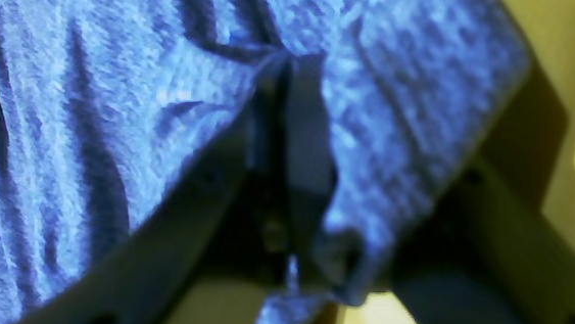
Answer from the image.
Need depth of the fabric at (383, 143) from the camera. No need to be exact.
83 millimeters
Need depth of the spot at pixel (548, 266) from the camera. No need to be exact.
65 millimeters
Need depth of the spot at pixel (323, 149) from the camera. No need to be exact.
91 millimeters
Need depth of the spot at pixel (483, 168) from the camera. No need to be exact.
86 millimeters
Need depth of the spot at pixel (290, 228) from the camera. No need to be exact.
96 millimeters
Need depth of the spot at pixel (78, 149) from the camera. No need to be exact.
206 millimeters
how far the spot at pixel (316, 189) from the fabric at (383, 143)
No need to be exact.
14 millimeters
